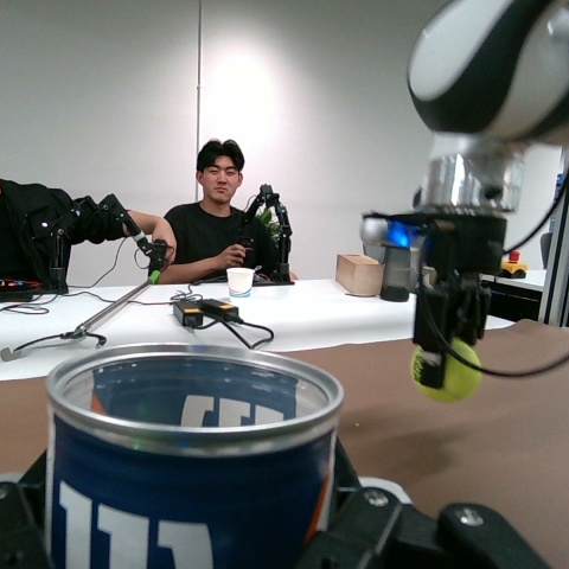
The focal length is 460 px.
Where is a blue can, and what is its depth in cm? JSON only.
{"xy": [191, 453], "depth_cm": 9.3}
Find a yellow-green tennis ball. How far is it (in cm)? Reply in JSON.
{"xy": [461, 379], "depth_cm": 39.7}
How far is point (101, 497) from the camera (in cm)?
9.7
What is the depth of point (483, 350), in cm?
82.2
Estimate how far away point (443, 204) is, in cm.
38.4
